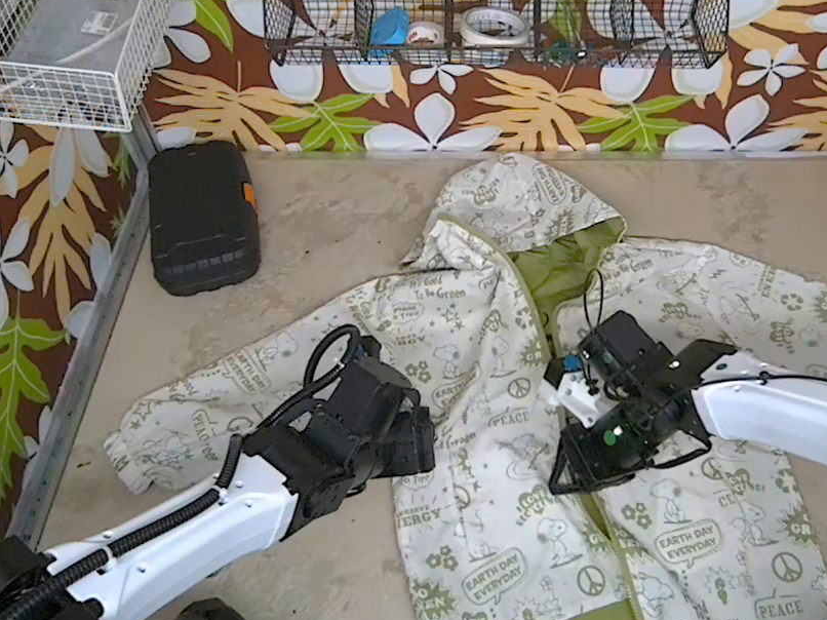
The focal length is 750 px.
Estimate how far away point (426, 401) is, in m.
0.954
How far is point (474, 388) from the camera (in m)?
0.946
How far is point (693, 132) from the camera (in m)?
1.248
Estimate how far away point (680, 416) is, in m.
0.666
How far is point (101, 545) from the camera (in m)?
0.465
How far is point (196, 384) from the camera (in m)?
0.954
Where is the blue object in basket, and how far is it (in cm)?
(390, 28), 95.2 cm
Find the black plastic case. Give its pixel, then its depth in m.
(201, 196), 1.106 m
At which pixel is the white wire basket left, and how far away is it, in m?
(66, 23), 0.873 m
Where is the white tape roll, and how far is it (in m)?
(481, 26), 1.007 m
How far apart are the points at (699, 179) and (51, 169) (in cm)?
94.6
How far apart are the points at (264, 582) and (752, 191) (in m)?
0.888
